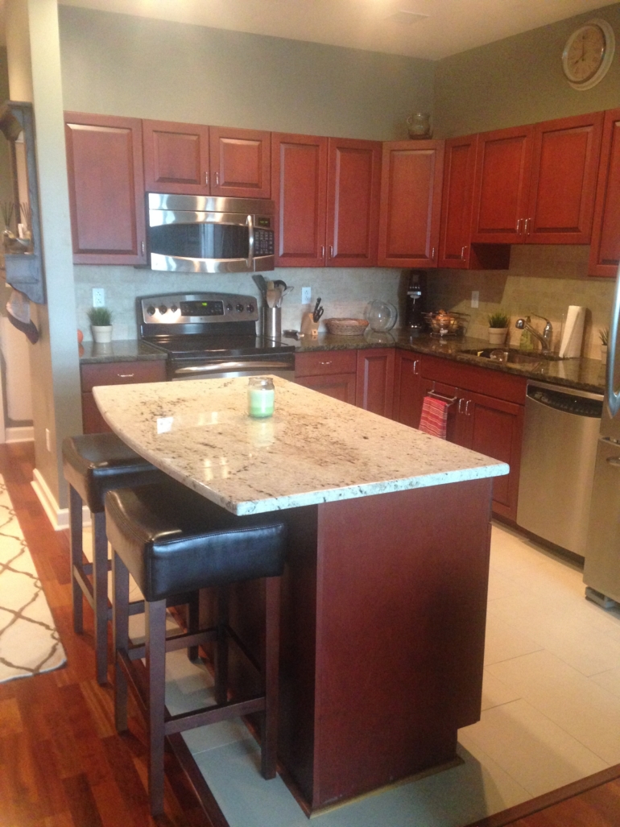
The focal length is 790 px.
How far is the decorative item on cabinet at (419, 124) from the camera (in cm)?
492.7
